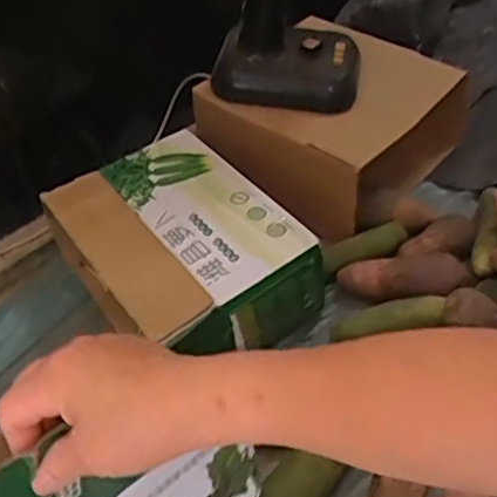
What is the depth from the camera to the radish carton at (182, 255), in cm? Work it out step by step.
Edges: (110, 325), (311, 232)
Actual size across the view ≈ 32.4 cm
Size in pixels = sqrt((311 - 110)^2 + (325 - 232)^2) = 221 px
Focal length ≈ 690 px
Depth = focal length * actual size / size in pixels = 690 * 32.4 / 221 = 101.2 cm
